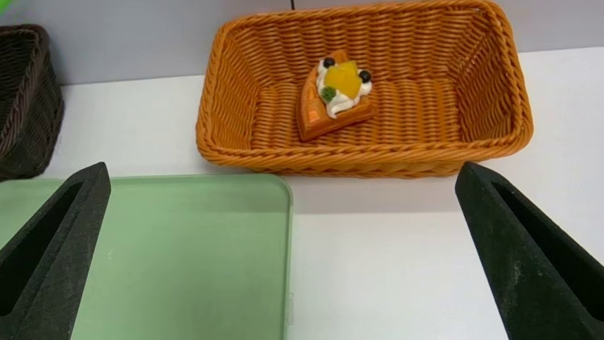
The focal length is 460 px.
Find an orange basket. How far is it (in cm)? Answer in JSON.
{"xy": [433, 48], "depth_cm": 49.3}
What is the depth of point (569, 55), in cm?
50.8
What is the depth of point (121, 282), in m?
0.473
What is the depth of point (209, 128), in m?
0.444
